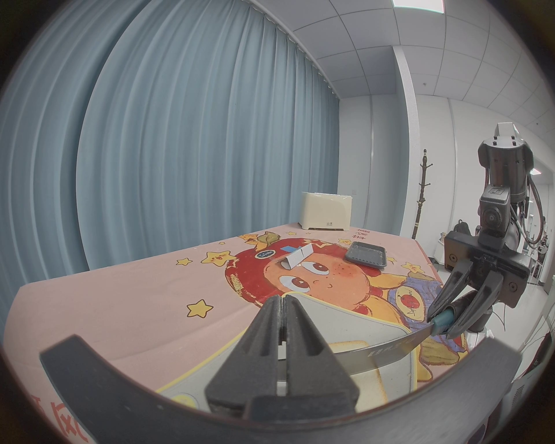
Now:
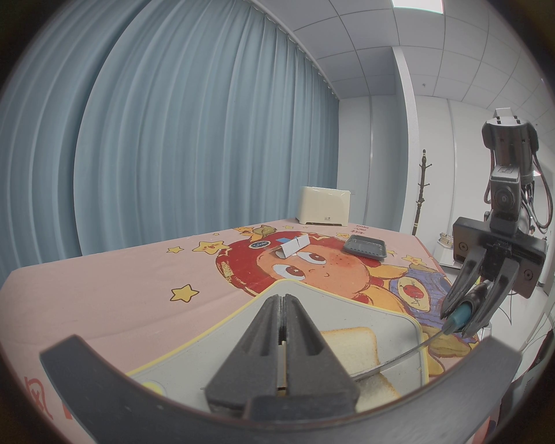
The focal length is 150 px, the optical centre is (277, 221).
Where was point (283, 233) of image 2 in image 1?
[287, 241]
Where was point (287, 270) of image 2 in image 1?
[293, 281]
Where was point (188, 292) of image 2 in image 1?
[202, 307]
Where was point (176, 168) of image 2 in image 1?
[179, 174]
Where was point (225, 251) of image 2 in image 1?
[232, 262]
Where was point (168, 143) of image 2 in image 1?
[170, 148]
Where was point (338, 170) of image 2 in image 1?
[339, 170]
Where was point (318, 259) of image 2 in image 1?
[321, 269]
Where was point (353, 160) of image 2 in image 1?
[354, 160]
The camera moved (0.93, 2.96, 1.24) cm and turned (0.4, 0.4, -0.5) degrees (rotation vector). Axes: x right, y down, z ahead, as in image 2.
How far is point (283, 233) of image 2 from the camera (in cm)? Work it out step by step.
Match in image 1: (287, 241)
Lens distortion: small
Without the rotation = (287, 241) rotated by (-0.4, -0.4, 0.5) degrees = (286, 242)
Shift in y = 242 − 233 = 9 px, too small to triangulate
Depth ≈ 47.1 cm
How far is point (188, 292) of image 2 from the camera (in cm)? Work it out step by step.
Match in image 1: (202, 307)
Lens distortion: too large to triangulate
Depth ≈ 16.8 cm
